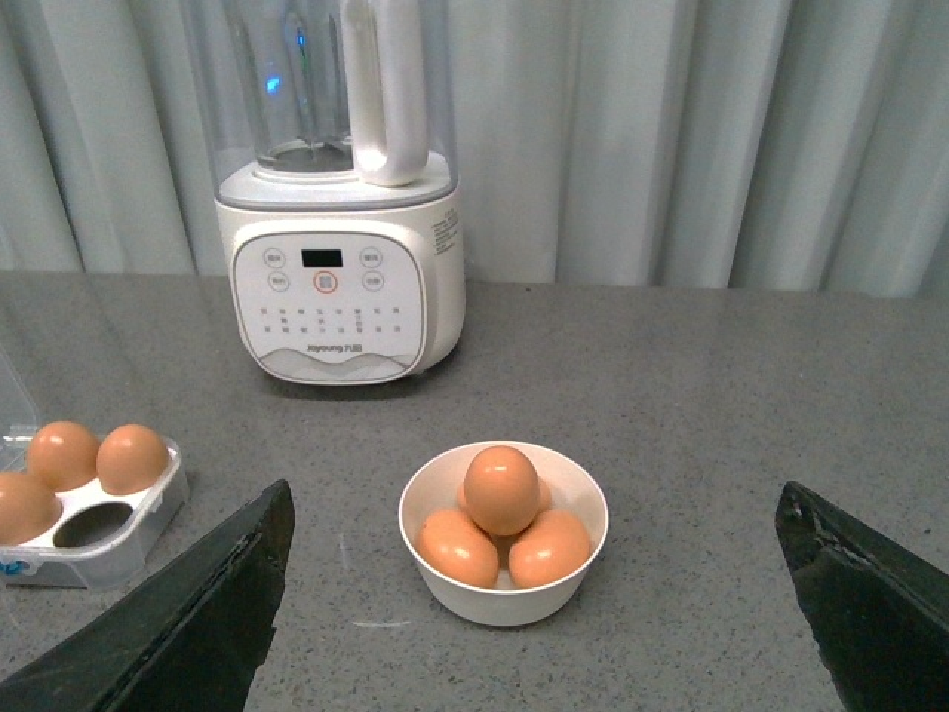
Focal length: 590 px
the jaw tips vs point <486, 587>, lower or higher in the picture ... higher
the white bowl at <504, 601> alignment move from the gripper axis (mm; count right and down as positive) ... 6, 186
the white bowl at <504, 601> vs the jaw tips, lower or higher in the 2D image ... lower
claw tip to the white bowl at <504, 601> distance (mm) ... 224
